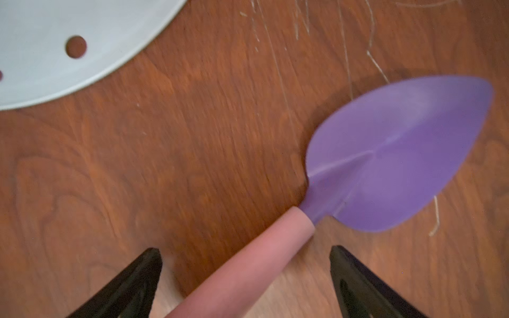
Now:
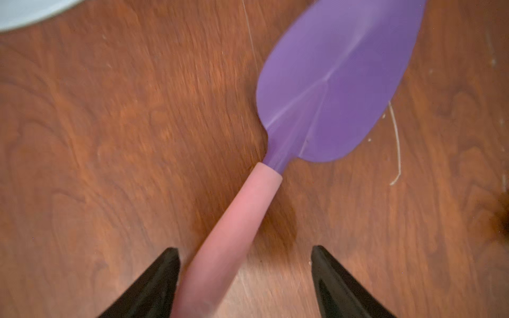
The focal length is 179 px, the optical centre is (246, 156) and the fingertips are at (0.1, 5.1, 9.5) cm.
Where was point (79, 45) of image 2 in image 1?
[113, 115]
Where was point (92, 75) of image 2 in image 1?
[127, 144]
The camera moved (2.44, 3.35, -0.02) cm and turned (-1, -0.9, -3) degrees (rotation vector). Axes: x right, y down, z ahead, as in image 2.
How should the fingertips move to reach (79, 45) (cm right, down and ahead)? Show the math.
Match in image 1: (113, 115)
Lens distortion: small
Corrected for the turn = (113, 115) rotated by (1, 0.9, 3) degrees = (119, 105)
Parallax in y = 105 - 45 = 60 px
Pixels from centre = 105 - 156 = -51 px
Depth = (focal length · move down - pixels from centre · move ahead) / parallax = (179 · 3.35 - (-51) · (-0.02)) / 60 = (599.65 - 1.02) / 60 = 598.63 / 60 = 10.0 cm
Right of the camera ≈ -9.4 cm
Down from the camera ≈ -5.8 cm
From the fingertips = (right, down, depth) - fingertips = (-9.4, -5.8, 10.0) - (0.1, 5.1, 9.5) = (-9.5, -10.9, 0.5) cm
Would the fingertips close on that exact spot? no
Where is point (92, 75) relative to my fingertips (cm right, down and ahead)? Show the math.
Match in image 1: (127, 144)
Lens distortion: small
Corrected for the turn = (127, 144) rotated by (1, 0.9, 3) degrees = (132, 135)
Parallax in y = 135 - 75 = 60 px
Pixels from centre = 135 - 156 = -21 px
Depth = (focal length · move down - pixels from centre · move ahead) / parallax = (179 · 3.35 - (-21) · (-0.02)) / 60 = (599.65 - 0.42) / 60 = 599.23 / 60 = 10.0 cm
Right of the camera ≈ -8.7 cm
Down from the camera ≈ -4.2 cm
From the fingertips = (right, down, depth) - fingertips = (-8.7, -4.2, 10.0) - (0.1, 5.1, 9.5) = (-8.8, -9.3, 0.5) cm
Would the fingertips close on that exact spot? no
